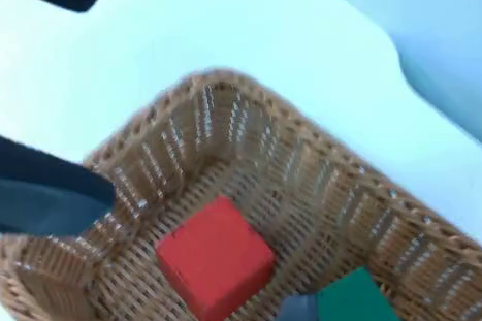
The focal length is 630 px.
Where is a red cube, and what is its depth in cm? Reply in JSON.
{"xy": [216, 260], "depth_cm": 34.7}
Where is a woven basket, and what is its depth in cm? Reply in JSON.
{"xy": [92, 296], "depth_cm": 38.3}
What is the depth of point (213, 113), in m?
0.409
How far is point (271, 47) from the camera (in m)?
0.499
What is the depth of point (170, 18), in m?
0.506
